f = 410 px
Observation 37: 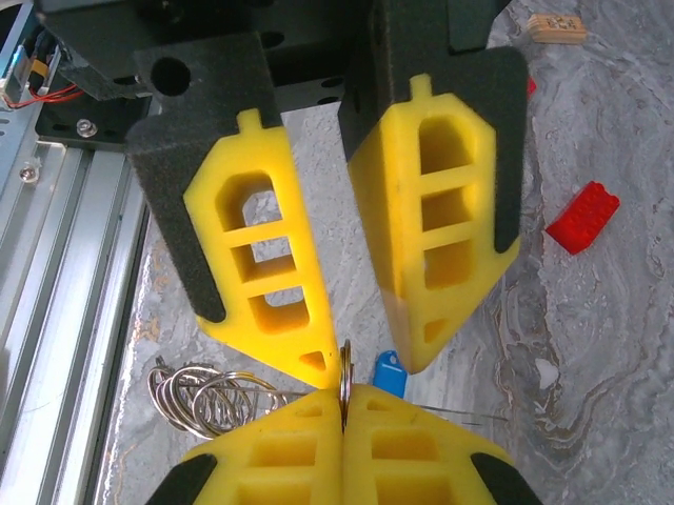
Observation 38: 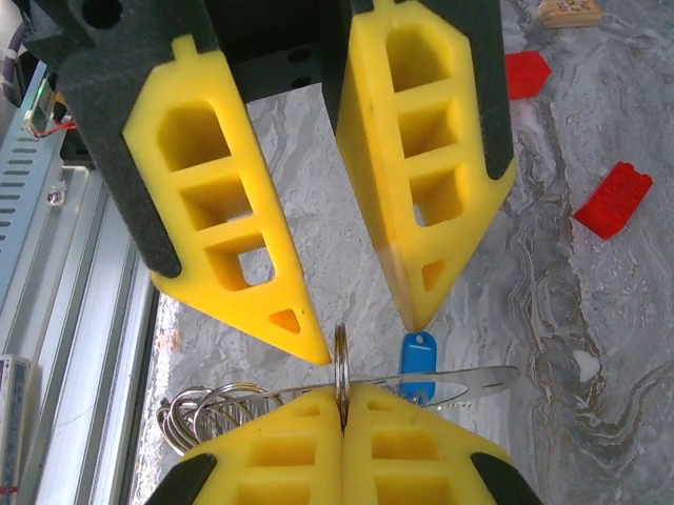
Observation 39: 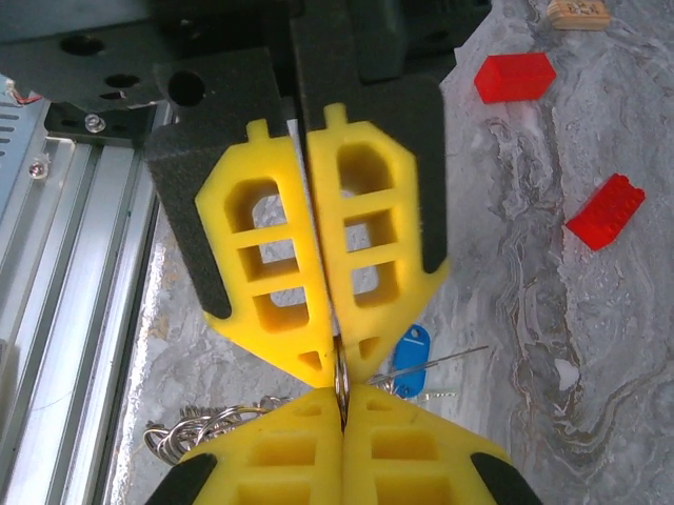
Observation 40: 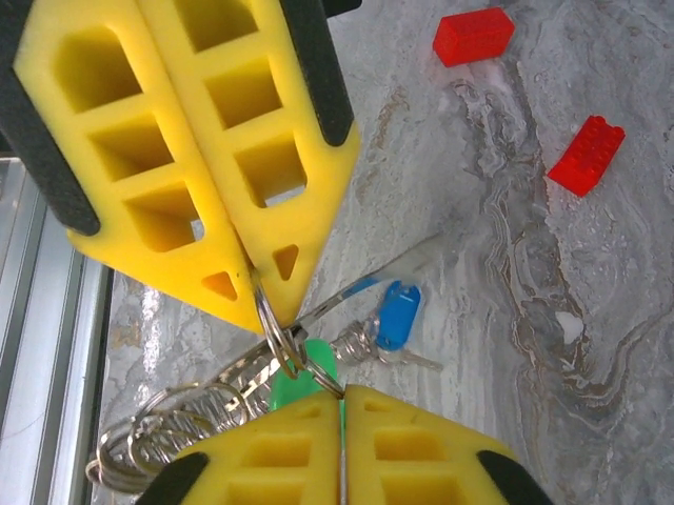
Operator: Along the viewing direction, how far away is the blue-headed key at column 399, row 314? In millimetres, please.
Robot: 254
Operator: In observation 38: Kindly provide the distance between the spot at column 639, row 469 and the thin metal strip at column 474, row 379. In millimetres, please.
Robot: 116
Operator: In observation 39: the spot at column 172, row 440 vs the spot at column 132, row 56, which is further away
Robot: spot at column 172, row 440
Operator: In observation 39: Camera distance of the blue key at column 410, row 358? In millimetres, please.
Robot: 266
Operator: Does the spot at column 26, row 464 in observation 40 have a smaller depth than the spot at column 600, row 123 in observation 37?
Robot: Yes
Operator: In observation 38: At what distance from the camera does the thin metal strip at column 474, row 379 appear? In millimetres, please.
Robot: 261
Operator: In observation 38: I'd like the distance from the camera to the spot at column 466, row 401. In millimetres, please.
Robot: 263
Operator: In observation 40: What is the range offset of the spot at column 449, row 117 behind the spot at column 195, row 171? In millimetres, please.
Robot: 274
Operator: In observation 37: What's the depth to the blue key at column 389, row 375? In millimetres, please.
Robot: 271
